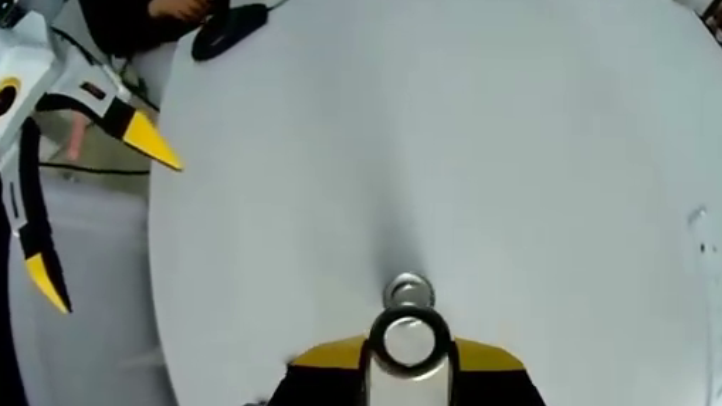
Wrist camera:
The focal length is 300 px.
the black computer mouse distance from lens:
27.0 cm
